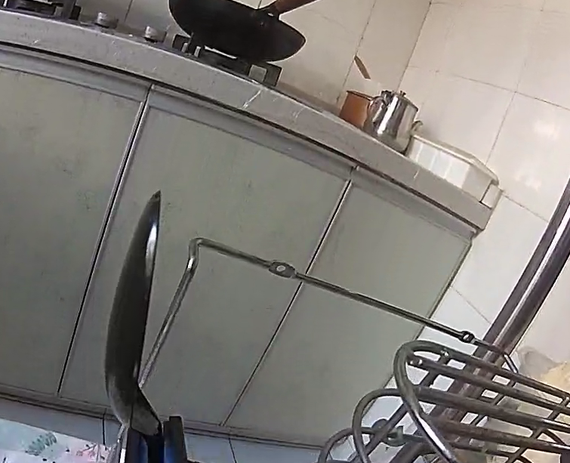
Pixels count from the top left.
**Question:** Checking: how far is the spot at (381, 350) from my camera right now?
A) 0.192 m
B) 0.343 m
C) 1.092 m
D) 0.612 m
**Answer:** C

**Question:** What's farther from the viewpoint: the spot at (408, 84) or the spot at (540, 269)?
A) the spot at (540, 269)
B) the spot at (408, 84)
**Answer:** B

**Question:** The spot at (280, 378) from the spot at (540, 269), distance?
A) 0.702 m
B) 1.535 m
C) 3.357 m
D) 0.321 m
**Answer:** A

